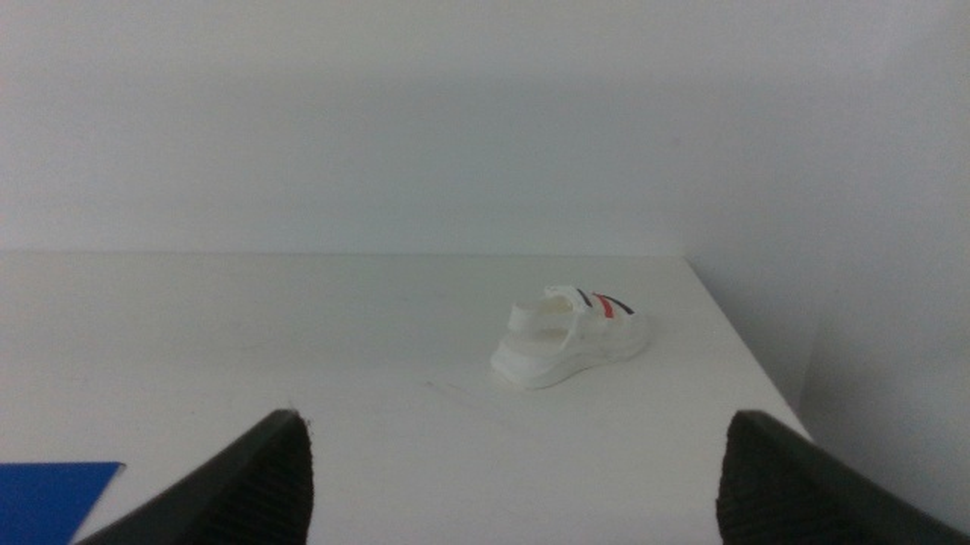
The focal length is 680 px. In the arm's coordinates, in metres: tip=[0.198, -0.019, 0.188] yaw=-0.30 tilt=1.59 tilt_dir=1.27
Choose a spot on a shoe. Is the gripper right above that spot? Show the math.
Shoe: pixel (578, 332)
Spot straight below the gripper: below the image
Offset right in the image ≈ 0.050 m
Offset up in the image ≈ 0.319 m
Image right, in the arm's axes = (cos(yaw), sin(yaw)) = (cos(-0.30), sin(-0.30)) = (0.955, -0.296)
Image up, in the arm's axes = (-sin(yaw), cos(yaw)) = (0.296, 0.955)
Move = offset right * image right + offset up * image up = 0.050 * (0.955, -0.296) + 0.319 * (0.296, 0.955) = (0.142, 0.290) m
New position = tip + move = (0.198, -0.019) + (0.142, 0.290) = (0.340, 0.271) m
Length of the move = sqrt(0.142^2 + 0.290^2) = 0.323 m
Lined up (within 0.02 m)? 0.323 >= 0.02, so no
